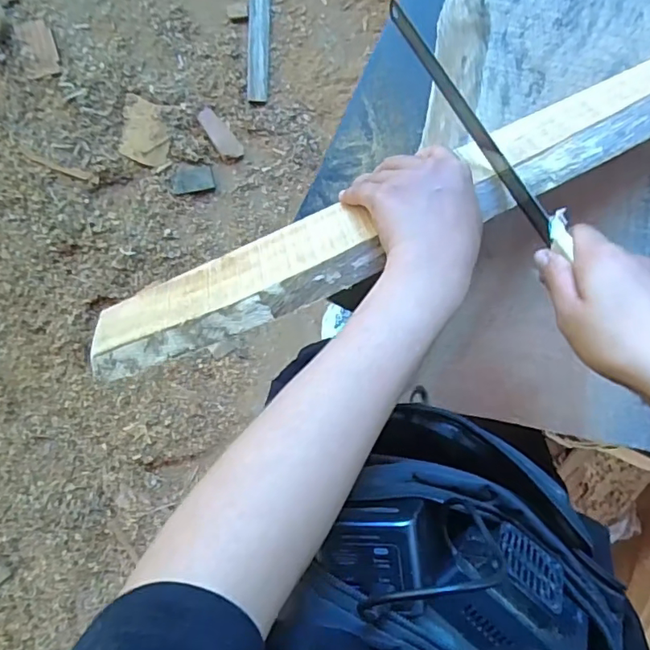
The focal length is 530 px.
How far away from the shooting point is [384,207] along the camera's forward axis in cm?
32.3

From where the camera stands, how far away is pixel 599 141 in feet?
1.128

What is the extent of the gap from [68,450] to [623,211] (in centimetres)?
120.6

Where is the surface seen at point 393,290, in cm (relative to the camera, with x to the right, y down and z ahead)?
(3.7, -1.9, 28.6)

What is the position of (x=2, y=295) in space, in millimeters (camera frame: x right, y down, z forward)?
(-722, -66, 1184)

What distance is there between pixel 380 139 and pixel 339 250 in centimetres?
12.5

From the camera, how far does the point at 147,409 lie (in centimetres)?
118.7

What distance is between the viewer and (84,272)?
3.819 feet

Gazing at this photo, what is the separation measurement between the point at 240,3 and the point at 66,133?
456mm

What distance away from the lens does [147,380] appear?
1.183 meters

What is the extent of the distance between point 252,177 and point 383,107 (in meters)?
0.756

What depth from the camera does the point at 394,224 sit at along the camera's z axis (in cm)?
31.7

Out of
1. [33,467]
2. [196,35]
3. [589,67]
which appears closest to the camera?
[589,67]

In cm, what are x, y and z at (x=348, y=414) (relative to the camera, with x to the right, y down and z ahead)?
(1.1, 4.0, 23.5)

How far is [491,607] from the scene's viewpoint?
26.8 cm

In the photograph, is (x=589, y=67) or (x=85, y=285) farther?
(x=85, y=285)

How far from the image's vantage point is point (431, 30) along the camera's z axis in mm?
410

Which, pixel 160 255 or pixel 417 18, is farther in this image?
pixel 160 255

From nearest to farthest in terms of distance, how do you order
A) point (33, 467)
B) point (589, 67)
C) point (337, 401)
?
point (337, 401) → point (589, 67) → point (33, 467)

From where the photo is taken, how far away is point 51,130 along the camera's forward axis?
3.729 ft

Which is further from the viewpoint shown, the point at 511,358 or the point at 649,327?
the point at 511,358

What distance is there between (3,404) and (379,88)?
118.0 centimetres

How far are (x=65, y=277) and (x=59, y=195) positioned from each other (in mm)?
179
